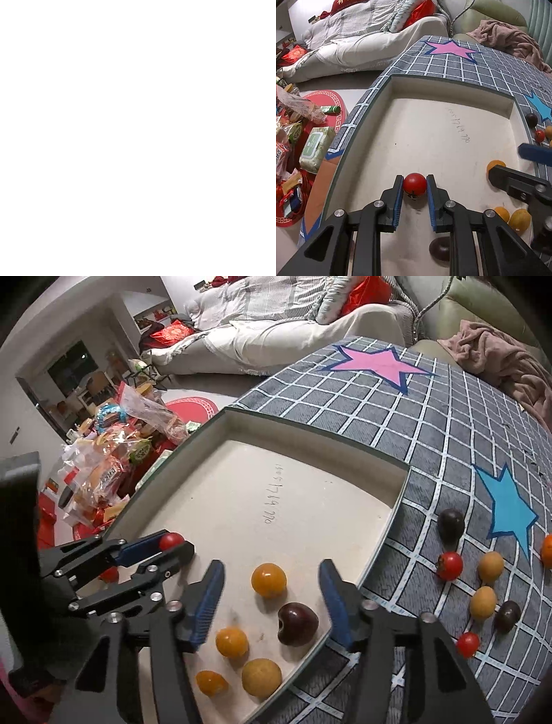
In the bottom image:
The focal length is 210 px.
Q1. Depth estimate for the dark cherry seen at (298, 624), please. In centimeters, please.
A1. Approximately 11.1 centimeters

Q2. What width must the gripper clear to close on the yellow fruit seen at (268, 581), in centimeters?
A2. Approximately 2.5 centimeters

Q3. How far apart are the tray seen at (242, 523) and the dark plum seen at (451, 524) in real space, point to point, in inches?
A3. Approximately 6.9 inches

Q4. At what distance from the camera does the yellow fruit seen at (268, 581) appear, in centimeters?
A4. Approximately 12.9 centimeters

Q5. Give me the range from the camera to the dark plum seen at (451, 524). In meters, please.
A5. Approximately 0.119 meters

